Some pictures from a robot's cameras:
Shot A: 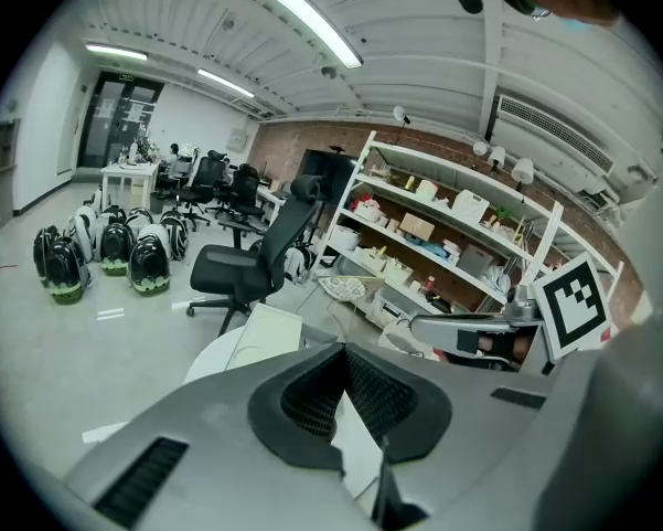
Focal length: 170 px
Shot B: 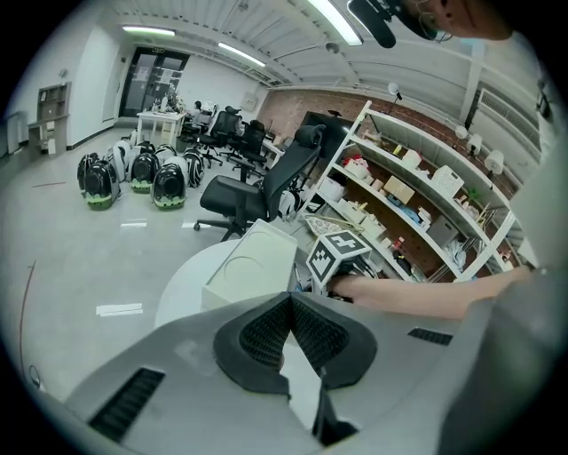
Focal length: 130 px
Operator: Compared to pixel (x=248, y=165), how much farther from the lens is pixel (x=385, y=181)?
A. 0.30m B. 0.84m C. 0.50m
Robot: C
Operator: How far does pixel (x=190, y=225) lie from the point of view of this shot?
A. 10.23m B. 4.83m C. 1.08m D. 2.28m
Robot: C
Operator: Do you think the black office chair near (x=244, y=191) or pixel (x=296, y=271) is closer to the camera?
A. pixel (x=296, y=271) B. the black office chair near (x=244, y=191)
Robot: A
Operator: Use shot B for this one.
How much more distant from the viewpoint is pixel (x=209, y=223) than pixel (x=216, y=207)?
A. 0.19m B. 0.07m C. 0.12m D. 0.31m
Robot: D
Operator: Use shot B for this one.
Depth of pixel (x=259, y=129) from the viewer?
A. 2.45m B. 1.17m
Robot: A
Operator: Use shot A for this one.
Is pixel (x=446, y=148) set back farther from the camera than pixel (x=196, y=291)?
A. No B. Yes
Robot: B
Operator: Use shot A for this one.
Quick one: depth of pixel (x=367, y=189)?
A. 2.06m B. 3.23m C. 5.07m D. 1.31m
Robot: A
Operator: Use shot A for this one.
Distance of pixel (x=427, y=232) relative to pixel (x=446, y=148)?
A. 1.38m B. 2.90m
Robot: A
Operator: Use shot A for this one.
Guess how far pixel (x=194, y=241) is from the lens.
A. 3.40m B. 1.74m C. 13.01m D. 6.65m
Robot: B
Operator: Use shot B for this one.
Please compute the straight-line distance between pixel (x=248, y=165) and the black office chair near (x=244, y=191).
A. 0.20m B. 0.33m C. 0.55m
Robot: C
